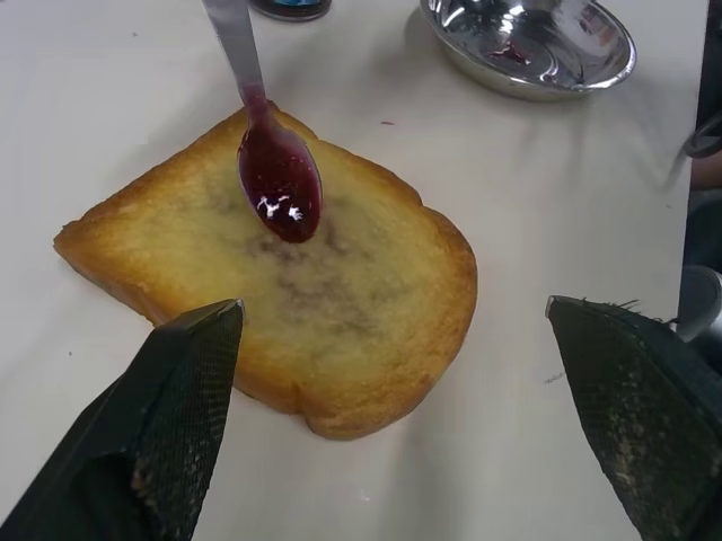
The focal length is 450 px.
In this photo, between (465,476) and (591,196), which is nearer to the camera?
(465,476)

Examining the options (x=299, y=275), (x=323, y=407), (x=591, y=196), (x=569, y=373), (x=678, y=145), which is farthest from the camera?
(x=678, y=145)

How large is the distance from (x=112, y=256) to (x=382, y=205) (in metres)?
0.10

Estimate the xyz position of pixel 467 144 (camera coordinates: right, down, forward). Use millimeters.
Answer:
(58, -71, 243)

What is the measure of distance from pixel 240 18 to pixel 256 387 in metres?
0.11

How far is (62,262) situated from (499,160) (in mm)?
209

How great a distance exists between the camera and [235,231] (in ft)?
0.55

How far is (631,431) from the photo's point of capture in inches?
2.87

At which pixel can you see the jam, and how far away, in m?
(279, 186), 0.151 m

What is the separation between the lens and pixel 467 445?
6.14 inches

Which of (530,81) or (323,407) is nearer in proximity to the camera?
(323,407)

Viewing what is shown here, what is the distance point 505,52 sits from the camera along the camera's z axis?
0.29m

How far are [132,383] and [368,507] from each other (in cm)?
10.2

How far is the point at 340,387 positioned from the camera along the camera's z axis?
14.0cm

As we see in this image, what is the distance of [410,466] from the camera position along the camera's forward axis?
0.490 ft

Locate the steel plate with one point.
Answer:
(529, 43)

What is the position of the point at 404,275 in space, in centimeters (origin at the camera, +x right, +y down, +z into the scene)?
(1.6, 0.0, 16.8)

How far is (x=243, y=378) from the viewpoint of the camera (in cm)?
14.0

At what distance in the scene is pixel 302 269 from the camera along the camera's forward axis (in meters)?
0.16
